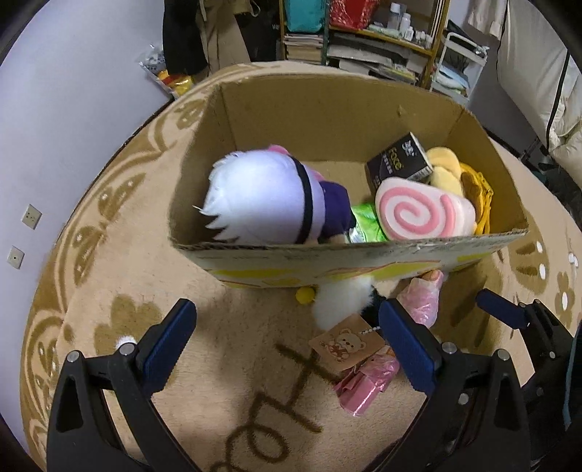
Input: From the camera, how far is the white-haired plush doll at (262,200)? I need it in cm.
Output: Its depth is about 11.2 cm.
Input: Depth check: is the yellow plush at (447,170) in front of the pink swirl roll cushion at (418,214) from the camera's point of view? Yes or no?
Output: no
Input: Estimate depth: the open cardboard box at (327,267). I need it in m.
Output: Its depth is about 0.122 m.
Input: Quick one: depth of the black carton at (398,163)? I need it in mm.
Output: The camera is 192 mm from the black carton at (398,163).
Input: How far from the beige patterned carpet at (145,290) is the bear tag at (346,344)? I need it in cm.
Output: Around 19.6 cm, point to point.
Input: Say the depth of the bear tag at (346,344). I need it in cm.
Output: It's about 15.2 cm away.
